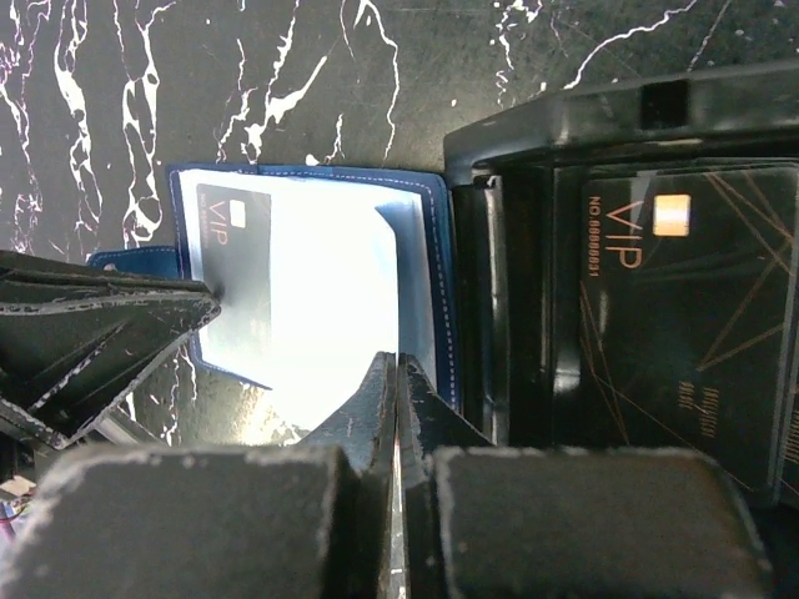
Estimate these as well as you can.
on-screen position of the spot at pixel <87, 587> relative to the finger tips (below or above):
Below.
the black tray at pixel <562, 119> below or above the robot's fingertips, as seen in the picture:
Above.
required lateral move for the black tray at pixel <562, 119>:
Right.
